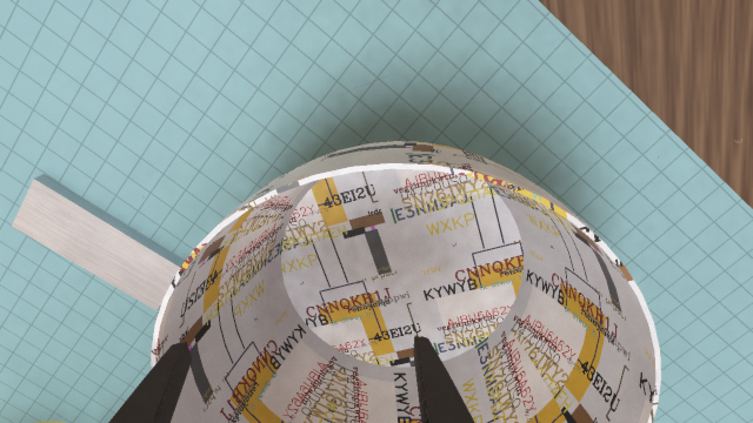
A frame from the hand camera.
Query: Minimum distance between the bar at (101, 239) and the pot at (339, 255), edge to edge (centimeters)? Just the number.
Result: 4.0
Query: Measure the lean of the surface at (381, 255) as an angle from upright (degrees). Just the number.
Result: 90
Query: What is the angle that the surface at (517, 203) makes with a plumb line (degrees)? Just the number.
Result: 20
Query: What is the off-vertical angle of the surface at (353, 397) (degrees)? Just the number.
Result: 19
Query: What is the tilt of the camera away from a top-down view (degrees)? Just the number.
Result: 22
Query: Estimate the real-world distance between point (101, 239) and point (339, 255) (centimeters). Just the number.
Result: 11.0
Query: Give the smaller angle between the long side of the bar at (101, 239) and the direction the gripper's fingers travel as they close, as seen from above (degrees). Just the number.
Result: 36
